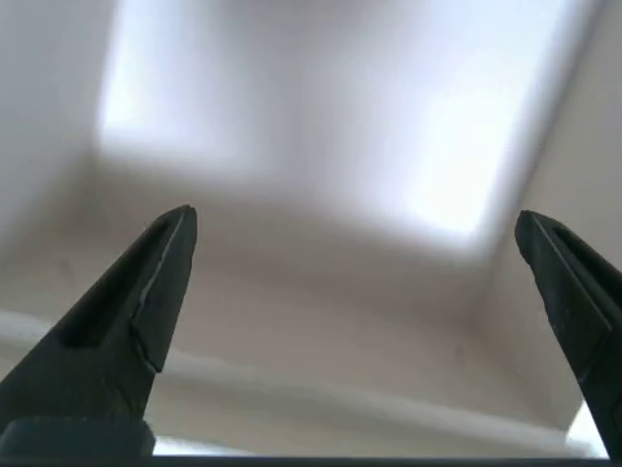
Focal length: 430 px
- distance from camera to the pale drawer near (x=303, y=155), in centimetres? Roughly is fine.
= 33
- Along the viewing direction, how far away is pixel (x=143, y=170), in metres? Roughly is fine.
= 0.33
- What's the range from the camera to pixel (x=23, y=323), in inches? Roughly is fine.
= 9
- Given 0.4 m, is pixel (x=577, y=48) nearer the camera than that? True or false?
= true
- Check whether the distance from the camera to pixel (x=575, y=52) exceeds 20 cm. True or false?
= true
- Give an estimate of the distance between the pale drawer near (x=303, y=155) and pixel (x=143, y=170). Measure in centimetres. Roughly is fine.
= 12
